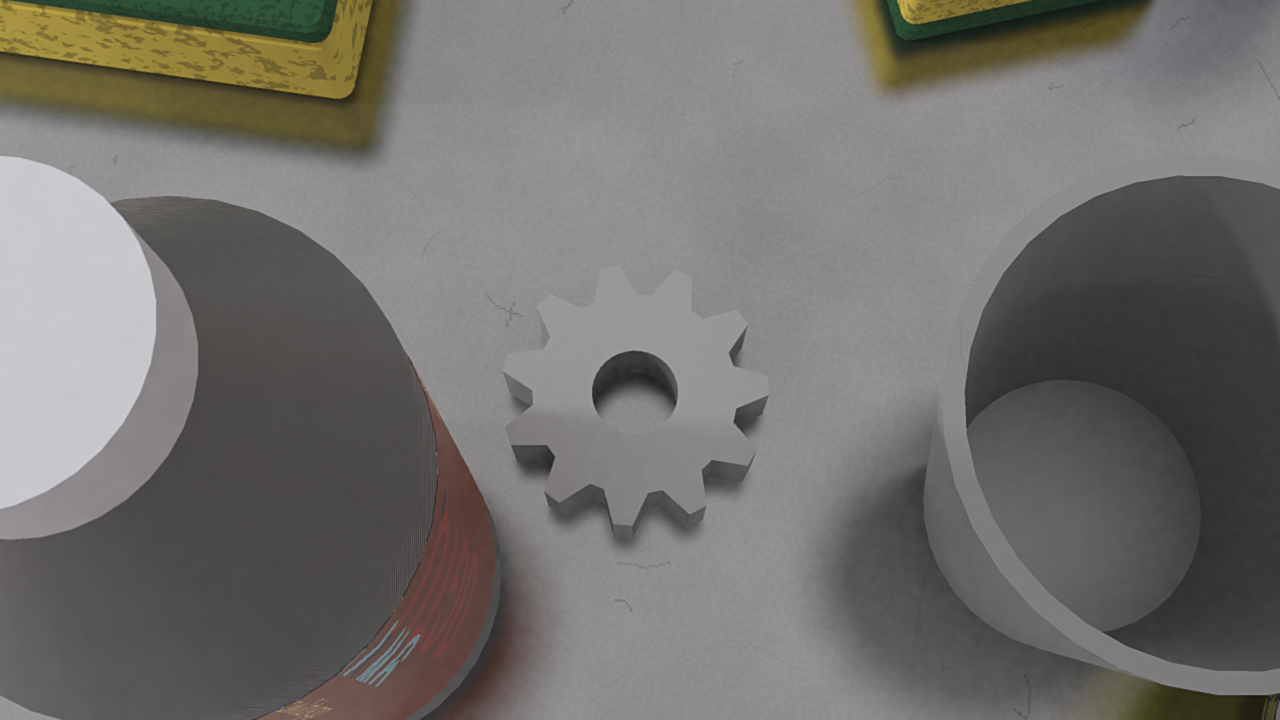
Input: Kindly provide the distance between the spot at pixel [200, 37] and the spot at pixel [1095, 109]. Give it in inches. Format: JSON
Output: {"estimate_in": 6.6}
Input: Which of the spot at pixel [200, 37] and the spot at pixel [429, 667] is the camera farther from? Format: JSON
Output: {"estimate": "spot at pixel [200, 37]"}
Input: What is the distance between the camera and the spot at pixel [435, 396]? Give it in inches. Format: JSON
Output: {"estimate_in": 11.7}
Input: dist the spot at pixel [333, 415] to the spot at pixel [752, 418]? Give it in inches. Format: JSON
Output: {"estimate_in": 5.6}
